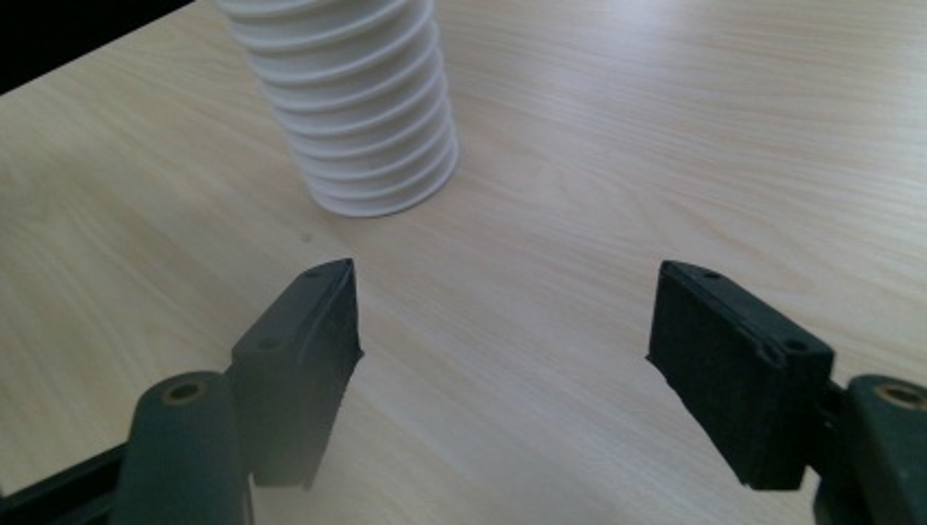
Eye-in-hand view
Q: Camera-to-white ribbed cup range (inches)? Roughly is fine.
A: Somewhere near 8 in.
